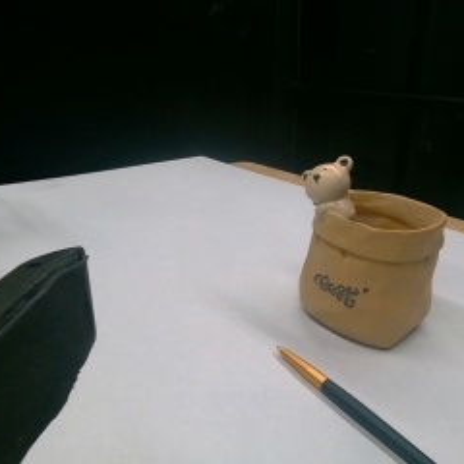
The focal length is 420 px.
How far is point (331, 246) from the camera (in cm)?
25.0
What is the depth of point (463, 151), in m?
1.944
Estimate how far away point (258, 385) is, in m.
0.223
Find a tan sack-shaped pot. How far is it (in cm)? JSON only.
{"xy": [370, 281], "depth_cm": 23.7}
